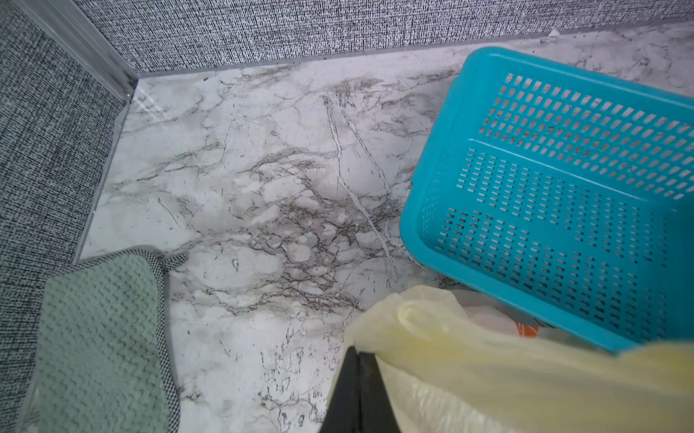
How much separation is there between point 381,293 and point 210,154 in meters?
0.306

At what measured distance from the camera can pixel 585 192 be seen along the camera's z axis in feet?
1.020

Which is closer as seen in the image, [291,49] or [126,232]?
[126,232]

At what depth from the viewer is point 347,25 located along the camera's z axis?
0.424 metres

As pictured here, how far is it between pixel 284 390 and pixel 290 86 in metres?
0.405

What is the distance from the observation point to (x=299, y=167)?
0.344 m

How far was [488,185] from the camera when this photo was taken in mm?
318

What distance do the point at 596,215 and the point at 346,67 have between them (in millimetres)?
409

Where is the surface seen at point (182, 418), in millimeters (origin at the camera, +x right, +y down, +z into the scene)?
(-173, 186, 243)

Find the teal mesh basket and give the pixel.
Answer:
(408, 224)

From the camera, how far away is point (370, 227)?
310mm

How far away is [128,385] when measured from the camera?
0.239 metres

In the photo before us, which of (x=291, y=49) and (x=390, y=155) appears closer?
(x=390, y=155)

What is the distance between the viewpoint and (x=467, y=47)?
1.392 ft

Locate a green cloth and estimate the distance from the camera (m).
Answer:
[101, 337], 0.254 m

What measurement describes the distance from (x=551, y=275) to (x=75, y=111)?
70.3 centimetres

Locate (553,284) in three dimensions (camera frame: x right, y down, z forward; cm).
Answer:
(21.9, 6.6, 26.8)

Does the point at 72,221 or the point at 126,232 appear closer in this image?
the point at 126,232

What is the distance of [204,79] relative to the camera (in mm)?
412
